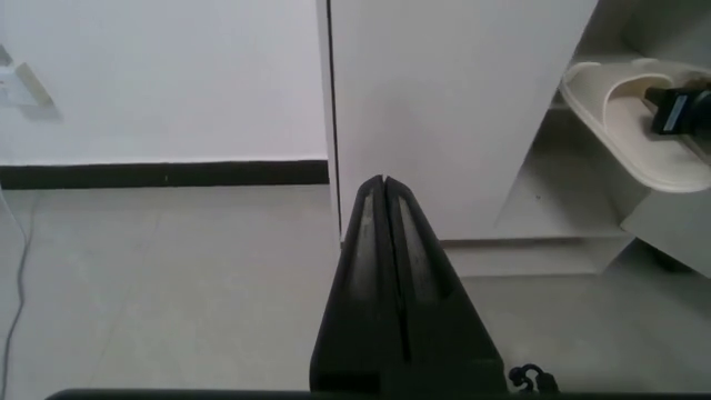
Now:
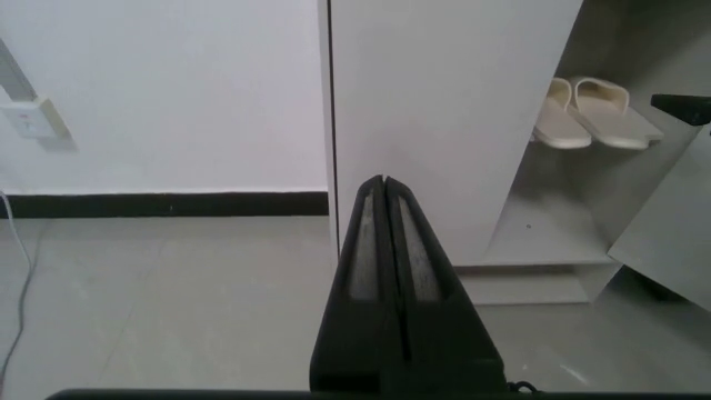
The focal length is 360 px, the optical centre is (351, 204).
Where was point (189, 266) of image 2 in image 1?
[187, 238]
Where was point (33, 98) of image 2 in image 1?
[8, 62]
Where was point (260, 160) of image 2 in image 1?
[257, 128]
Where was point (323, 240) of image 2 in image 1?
[325, 212]
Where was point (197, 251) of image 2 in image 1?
[195, 223]
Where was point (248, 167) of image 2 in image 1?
[244, 135]
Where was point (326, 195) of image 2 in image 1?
[326, 166]
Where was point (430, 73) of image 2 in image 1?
[443, 35]
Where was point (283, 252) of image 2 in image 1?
[284, 224]
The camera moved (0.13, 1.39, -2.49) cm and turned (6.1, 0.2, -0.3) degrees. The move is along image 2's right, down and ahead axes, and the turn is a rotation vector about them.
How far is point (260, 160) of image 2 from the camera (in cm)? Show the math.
Match in image 1: (257, 128)
Lens distortion: small
With the camera's turn undone = (257, 128) rotated by (-6.1, -0.2, 0.3) degrees = (258, 167)
Shift in y = 167 − 160 = 7 px, too small to triangulate
Estimated depth ≈ 63.1 cm
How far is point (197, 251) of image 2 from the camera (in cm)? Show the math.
Match in image 1: (195, 223)
Lens distortion: small
With the camera's turn undone = (195, 223) rotated by (-6.1, -0.2, 0.3) degrees = (192, 261)
Shift in y = 261 − 251 = 10 px
Pixels from centre = 261 − 204 = 57 px
Depth = (focal length × move down − pixels from centre × move ahead) ÷ shift = (360 × 1.39 − 57 × (-2.49)) ÷ 10 = (500.4 − (-141.93)) ÷ 10 = 642.33 ÷ 10 = 64.2 cm
